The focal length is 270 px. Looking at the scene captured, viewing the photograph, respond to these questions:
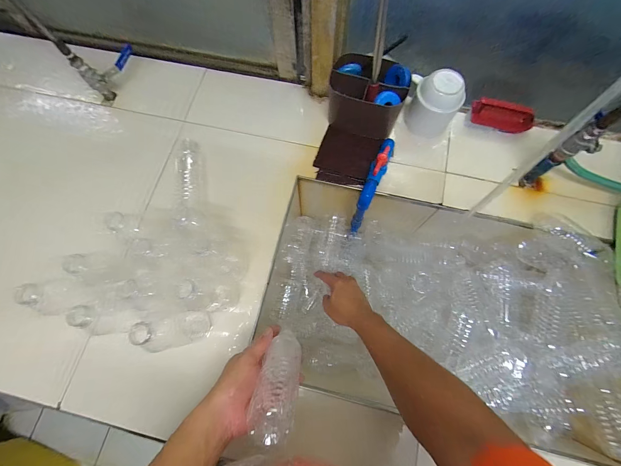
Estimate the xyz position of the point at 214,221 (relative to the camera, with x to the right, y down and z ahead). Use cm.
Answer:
(-19.9, -2.3, 56.7)

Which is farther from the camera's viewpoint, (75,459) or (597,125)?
(75,459)

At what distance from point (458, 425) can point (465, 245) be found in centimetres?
44.6

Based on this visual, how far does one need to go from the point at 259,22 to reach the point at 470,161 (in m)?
0.574

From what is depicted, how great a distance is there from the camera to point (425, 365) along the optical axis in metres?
0.365

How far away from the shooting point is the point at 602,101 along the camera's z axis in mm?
239

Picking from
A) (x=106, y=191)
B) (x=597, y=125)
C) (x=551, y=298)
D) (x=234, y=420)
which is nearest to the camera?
(x=234, y=420)

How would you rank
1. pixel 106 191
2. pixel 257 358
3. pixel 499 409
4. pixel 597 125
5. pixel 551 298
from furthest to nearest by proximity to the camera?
pixel 106 191 → pixel 551 298 → pixel 499 409 → pixel 597 125 → pixel 257 358

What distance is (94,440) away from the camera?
1224 millimetres

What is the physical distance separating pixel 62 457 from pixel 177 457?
4.753ft

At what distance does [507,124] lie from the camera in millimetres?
607

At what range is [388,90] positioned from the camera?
52.8 cm

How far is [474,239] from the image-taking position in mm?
656

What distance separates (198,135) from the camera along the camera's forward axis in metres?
0.628

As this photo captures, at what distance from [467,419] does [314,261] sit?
432 millimetres

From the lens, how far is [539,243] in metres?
0.549

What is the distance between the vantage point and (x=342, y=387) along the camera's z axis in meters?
0.566

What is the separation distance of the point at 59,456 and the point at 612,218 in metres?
2.048

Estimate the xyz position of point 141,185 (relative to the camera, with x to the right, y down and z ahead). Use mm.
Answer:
(-444, -124, 719)

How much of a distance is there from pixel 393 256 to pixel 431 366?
1.333 feet

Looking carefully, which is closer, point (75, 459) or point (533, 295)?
point (533, 295)

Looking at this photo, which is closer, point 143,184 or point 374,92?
point 374,92

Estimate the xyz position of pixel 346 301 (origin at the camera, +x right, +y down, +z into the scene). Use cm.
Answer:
(6.7, 12.8, 51.1)
